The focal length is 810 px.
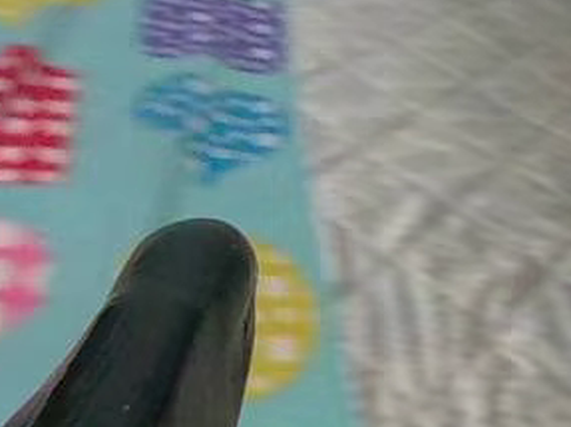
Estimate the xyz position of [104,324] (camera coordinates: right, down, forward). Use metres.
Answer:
(-0.017, 0.011, 0.079)

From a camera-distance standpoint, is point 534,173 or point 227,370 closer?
point 227,370

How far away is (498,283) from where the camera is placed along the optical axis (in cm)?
62.2

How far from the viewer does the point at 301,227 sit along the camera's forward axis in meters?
0.613

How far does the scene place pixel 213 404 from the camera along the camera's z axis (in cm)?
8.3

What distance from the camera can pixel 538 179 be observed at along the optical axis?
0.739 m

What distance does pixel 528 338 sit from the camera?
1.913 ft

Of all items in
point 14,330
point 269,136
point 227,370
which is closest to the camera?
point 227,370

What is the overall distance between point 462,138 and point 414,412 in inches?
13.03

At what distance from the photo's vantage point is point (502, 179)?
725 mm

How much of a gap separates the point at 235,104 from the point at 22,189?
0.204m

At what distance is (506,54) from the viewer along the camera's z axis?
2.978 feet

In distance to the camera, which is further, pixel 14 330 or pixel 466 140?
pixel 466 140

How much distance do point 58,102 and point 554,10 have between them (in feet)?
2.249

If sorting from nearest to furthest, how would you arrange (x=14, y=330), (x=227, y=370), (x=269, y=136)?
(x=227, y=370) < (x=14, y=330) < (x=269, y=136)

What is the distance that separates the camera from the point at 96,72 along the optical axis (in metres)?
0.690

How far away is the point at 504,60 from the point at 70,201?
537mm

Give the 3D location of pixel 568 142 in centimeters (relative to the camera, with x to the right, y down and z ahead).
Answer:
(29.1, -7.3, 79.9)

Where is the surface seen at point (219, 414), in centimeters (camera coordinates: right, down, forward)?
(-0.7, 2.1, 8.6)

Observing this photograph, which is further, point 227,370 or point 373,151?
point 373,151

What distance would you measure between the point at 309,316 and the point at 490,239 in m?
0.196

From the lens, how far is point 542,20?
1.004 meters

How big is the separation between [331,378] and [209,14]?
431 millimetres
